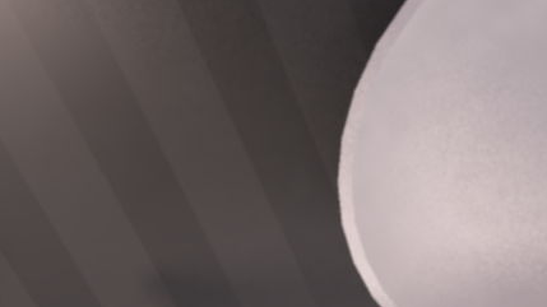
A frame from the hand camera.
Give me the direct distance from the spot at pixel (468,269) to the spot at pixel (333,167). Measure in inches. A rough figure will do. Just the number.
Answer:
2
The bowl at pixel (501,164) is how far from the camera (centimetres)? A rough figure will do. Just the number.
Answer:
17
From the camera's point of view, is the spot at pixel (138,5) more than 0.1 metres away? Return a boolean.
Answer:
True
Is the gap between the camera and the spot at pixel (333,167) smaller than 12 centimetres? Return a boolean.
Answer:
False
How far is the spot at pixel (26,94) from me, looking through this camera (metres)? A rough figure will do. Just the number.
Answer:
0.16
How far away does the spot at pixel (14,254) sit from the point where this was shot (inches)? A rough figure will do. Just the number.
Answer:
7
